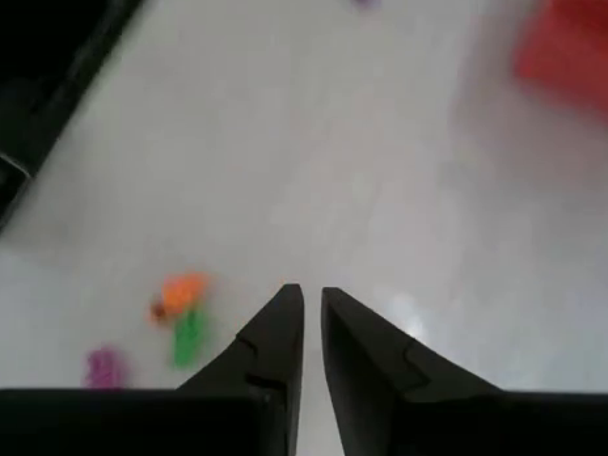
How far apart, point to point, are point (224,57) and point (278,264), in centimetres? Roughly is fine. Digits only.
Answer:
14
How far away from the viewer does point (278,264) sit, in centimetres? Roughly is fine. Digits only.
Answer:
25
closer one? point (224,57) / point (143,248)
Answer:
point (143,248)
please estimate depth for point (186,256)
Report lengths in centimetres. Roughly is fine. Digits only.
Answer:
24
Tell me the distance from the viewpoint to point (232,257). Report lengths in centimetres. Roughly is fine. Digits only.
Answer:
24
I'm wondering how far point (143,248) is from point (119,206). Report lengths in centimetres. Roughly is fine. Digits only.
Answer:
3
